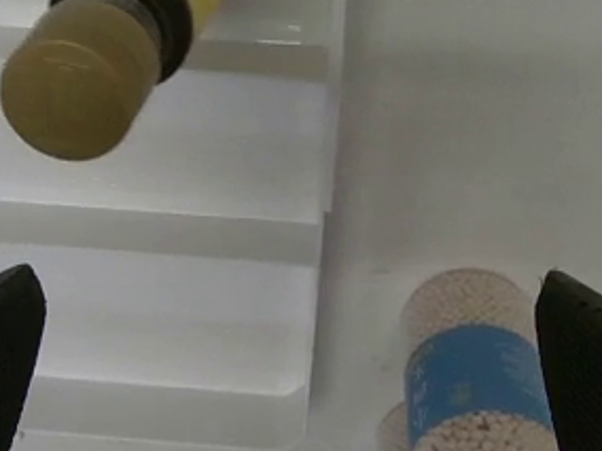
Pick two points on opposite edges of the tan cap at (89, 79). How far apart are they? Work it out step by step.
True span ≈ 2.6 cm
Opposite edges: (32, 32), (134, 115)
Apparent span = √((134 − 32)² + (115 − 32)²) = 132 px
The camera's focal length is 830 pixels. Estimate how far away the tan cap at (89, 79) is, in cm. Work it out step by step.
Distance = focal length × true span ÷ apparent span = 830 × 2.6 ÷ 132 = 16.3 cm
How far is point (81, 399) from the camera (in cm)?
40.2
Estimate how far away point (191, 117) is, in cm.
33.7
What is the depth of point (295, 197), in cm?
35.4
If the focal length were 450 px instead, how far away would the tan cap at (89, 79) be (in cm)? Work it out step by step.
Distance = focal length × true span ÷ apparent span = 450 × 2.6 ÷ 132 = 8.9 cm
